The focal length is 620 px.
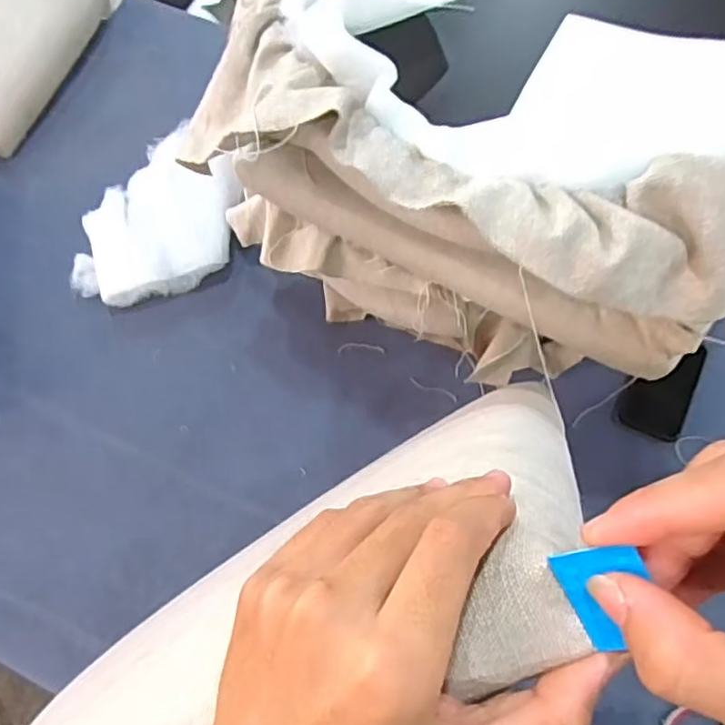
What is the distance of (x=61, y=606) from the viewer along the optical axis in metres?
0.658

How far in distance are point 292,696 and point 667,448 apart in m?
0.732

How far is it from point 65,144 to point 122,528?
2.084ft

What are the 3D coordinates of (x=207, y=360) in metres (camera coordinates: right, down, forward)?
(-0.207, 0.001, 0.823)

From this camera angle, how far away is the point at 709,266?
0.452 metres

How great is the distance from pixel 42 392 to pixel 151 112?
510mm

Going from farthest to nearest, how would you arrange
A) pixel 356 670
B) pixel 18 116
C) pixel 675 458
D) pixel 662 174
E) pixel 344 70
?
pixel 18 116, pixel 675 458, pixel 344 70, pixel 662 174, pixel 356 670

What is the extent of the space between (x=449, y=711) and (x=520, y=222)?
12.80 inches

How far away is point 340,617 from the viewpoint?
0.171m

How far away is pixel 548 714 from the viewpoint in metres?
0.184

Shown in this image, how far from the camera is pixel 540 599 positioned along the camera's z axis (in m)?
0.192

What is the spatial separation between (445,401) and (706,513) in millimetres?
643

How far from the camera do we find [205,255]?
84.7 cm

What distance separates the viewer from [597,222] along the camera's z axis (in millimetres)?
443

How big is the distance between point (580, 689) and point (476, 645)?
0.033 m

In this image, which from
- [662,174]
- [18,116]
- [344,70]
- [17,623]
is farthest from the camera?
[18,116]

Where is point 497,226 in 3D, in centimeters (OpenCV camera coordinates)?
(8.7, -8.6, 43.5)

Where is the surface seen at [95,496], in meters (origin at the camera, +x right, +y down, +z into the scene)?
(-0.323, 0.162, 0.716)

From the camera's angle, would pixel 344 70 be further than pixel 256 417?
No

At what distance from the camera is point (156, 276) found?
2.748 feet

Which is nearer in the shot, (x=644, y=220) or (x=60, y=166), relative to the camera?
(x=644, y=220)

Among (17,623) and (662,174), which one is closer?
(662,174)

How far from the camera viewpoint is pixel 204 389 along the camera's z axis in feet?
2.622
